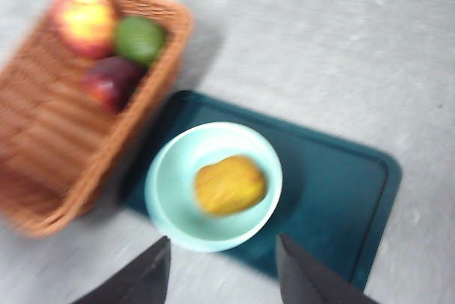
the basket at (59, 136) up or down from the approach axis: Down
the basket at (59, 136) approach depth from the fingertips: 293 mm
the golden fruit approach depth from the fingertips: 291 mm
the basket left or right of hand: Left
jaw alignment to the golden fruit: Left: 90 mm and up: 65 mm
